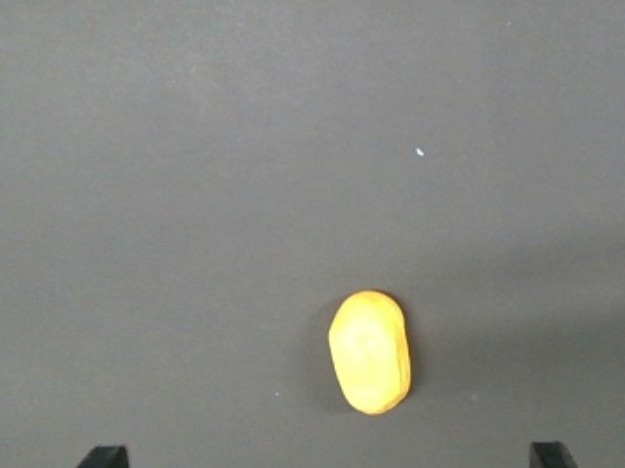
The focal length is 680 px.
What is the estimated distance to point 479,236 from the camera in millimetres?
523

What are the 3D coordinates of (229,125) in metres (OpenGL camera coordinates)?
(-0.062, 0.083, -0.529)

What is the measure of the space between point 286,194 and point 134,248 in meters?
0.13

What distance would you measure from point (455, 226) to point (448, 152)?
58 mm

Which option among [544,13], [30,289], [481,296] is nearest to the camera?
[544,13]

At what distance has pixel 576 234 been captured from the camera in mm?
514

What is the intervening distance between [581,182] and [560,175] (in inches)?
0.68

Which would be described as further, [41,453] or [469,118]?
[41,453]

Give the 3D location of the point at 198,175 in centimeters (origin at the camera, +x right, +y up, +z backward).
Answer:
(-8.7, 4.6, -53.8)

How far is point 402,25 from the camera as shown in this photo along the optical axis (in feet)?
1.65

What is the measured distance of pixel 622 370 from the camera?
528mm

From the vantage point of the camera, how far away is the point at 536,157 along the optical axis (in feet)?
1.67

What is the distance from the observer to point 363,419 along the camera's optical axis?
1.832ft

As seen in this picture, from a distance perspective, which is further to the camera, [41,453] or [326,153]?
[41,453]

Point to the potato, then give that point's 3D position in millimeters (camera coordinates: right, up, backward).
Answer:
(370,352), at (42, -85, -490)

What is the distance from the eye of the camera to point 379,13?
19.79 inches

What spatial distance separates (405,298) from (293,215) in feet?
0.36

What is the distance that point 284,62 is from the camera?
1.694 feet
